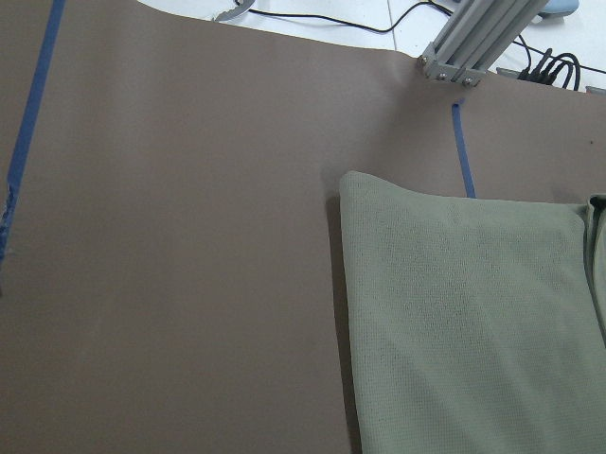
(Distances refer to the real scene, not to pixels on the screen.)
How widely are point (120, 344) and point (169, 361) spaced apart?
0.035 m

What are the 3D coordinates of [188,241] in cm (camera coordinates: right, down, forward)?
(-8.9, 0.9, 34.3)

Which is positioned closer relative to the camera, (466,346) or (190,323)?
(190,323)

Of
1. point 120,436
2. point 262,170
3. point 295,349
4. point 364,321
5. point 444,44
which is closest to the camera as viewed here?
point 120,436

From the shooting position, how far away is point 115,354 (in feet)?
0.978

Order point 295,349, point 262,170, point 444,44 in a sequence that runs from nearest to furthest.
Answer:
1. point 295,349
2. point 262,170
3. point 444,44

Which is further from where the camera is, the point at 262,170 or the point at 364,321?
the point at 262,170

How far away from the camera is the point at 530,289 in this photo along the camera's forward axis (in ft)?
1.348

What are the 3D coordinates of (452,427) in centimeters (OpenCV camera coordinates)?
(11.3, 15.1, 33.3)

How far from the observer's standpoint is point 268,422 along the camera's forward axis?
1.004 feet

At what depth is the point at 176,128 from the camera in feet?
1.246

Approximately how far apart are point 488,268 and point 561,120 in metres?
0.244

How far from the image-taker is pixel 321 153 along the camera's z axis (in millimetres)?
410

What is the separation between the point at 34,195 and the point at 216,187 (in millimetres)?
134

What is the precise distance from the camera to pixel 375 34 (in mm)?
652

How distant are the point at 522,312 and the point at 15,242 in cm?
41.5

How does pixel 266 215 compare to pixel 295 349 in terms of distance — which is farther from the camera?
pixel 266 215

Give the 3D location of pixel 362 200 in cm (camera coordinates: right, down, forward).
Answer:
(5.3, -2.7, 39.9)

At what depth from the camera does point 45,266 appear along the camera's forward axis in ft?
1.012

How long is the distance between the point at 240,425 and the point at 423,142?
0.315m

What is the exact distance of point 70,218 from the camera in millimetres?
326

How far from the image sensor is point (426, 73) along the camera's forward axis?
480mm
